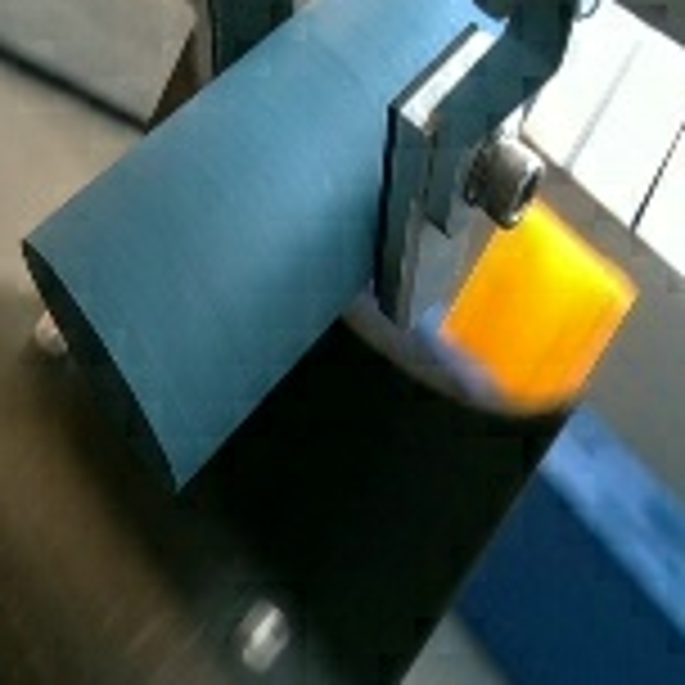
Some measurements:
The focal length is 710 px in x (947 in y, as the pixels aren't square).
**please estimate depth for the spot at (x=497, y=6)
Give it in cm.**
About 10.7 cm.

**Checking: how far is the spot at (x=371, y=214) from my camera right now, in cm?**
About 12.6 cm from the camera.

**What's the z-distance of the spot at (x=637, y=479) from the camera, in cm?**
I'd estimate 37.2 cm.

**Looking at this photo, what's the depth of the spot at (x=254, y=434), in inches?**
Roughly 6.7 in.

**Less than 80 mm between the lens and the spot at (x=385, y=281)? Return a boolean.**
false

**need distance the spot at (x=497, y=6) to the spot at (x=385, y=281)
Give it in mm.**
roughly 40 mm

